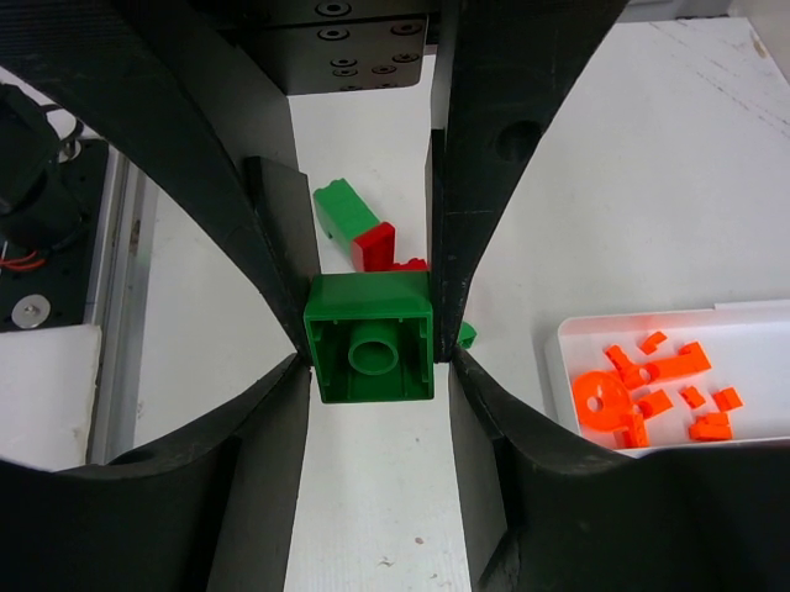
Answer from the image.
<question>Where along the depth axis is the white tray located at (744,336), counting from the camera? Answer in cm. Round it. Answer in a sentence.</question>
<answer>Seen from the camera, the white tray located at (744,336) lies at a depth of 41 cm.</answer>
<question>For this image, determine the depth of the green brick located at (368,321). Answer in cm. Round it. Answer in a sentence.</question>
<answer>The green brick located at (368,321) has a depth from the camera of 13 cm.</answer>
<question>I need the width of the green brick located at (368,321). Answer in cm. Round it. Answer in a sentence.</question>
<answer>The width of the green brick located at (368,321) is 3 cm.</answer>
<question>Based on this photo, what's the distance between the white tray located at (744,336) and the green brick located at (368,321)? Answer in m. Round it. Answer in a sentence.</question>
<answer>From the white tray located at (744,336) to the green brick located at (368,321) it is 0.42 m.</answer>
